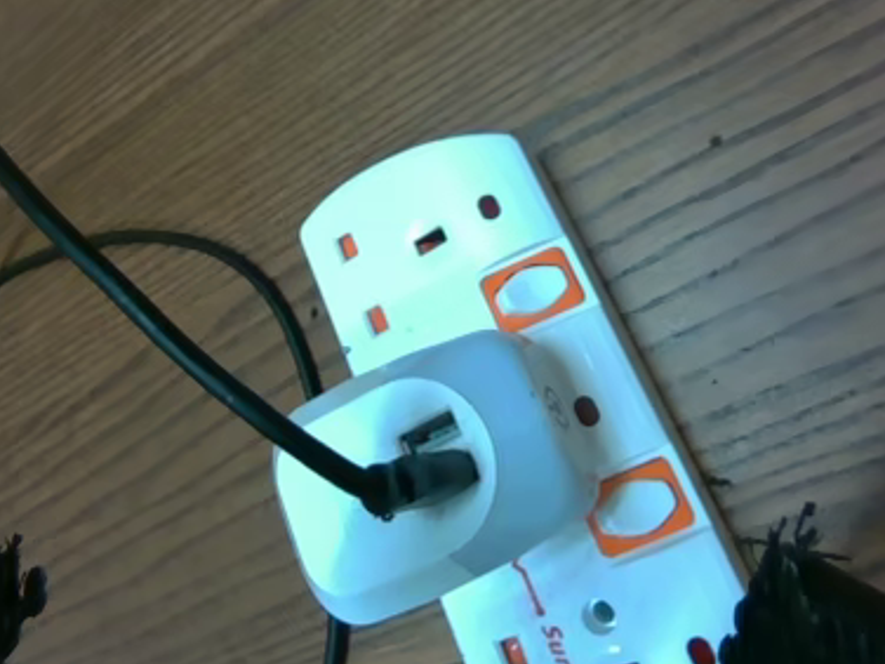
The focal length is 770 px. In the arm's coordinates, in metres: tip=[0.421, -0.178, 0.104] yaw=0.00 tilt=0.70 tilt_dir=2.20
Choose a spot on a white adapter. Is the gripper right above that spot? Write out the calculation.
White adapter: at (523, 479)
Going straight down, the gripper lands at: (522, 516)
Gap right in the image ≈ 0.001 m
Gap up in the image ≈ 0.007 m
Image right, in the arm's axes = (cos(yaw), sin(yaw)) = (cos(0.00), sin(0.00)) = (1.000, 0.000)
Image up, in the arm's axes = (-sin(yaw), cos(yaw)) = (0.000, 1.000)
Move = gap right * image right + gap up * image up = 0.001 * (1.000, 0.000) + 0.007 * (0.000, 1.000) = (0.001, 0.007) m
New position = tip + move = (0.421, -0.178) + (0.001, 0.007) = (0.422, -0.171) m
Distance to move = sqrt(0.001^2 + 0.007^2) = 0.007 m
Lined up (within 0.02 m)? 0.007 < 0.02, so yes
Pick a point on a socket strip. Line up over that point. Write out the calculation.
Socket strip: at (396, 213)
Going straight down, the gripper lands at: (522, 516)
Gap right in the image ≈ -0.042 m
Gap up in the image ≈ 0.070 m
Image right, in the arm's axes = (cos(yaw), sin(yaw)) = (cos(0.00), sin(0.00)) = (1.000, 0.000)
Image up, in the arm's axes = (-sin(yaw), cos(yaw)) = (0.000, 1.000)
Move = gap right * image right + gap up * image up = -0.042 * (1.000, 0.000) + 0.070 * (0.000, 1.000) = (-0.042, 0.070) m
New position = tip + move = (0.421, -0.178) + (-0.042, 0.070) = (0.379, -0.108) m
Distance to move = sqrt((-0.042)^2 + 0.070^2) = 0.082 m
Lined up to begin with (within 0.02 m)? 0.082 >= 0.02, so no
